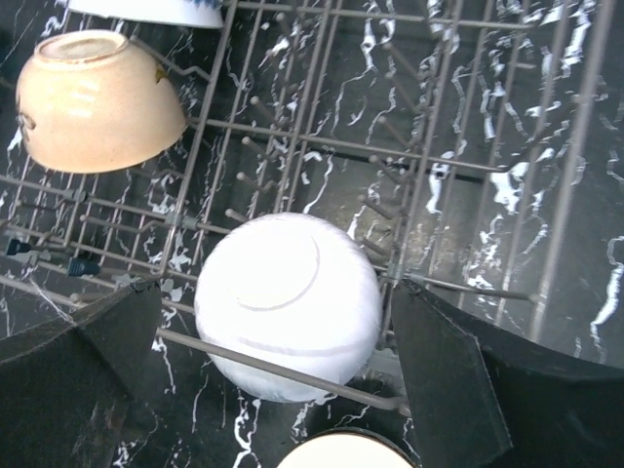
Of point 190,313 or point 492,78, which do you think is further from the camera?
point 190,313

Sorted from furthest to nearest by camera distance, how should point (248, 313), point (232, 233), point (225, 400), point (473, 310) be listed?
1. point (225, 400)
2. point (473, 310)
3. point (232, 233)
4. point (248, 313)

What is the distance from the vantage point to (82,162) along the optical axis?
0.272 m

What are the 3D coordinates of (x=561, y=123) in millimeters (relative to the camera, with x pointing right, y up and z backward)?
(194, 86, -336)

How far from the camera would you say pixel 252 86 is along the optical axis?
388 mm

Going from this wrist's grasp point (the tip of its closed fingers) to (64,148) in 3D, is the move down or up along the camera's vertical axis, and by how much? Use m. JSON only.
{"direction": "up", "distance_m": 0.075}

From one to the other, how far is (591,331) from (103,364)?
13.49 inches

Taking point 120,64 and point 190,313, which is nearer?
point 120,64

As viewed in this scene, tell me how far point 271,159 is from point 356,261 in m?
0.173

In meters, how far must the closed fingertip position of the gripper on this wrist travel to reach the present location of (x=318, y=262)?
0.078

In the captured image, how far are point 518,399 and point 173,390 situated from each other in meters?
0.371

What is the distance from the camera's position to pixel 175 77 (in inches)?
15.92

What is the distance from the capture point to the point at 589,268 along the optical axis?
32.4cm

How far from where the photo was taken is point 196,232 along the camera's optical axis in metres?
0.389

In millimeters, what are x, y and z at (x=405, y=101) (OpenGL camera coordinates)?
(78, 111, -361)

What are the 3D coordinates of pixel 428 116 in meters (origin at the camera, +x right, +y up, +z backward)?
(0.097, 0.098, -0.356)

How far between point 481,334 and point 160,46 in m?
0.421

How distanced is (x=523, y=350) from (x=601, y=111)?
0.326m

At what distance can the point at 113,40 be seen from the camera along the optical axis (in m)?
0.284

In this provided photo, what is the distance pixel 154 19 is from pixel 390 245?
244mm

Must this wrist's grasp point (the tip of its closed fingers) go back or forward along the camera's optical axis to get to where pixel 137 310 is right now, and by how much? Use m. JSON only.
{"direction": "back", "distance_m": 0.024}

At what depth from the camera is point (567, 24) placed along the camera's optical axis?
34.1 cm

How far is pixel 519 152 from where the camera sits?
34.0 cm

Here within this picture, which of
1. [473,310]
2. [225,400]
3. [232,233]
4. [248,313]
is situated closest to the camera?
[248,313]

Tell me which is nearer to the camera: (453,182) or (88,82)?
(88,82)

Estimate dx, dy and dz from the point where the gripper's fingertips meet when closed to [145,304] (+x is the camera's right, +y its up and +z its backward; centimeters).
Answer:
(-3.9, -0.3, 1.7)

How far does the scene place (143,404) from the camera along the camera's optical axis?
15.19 inches
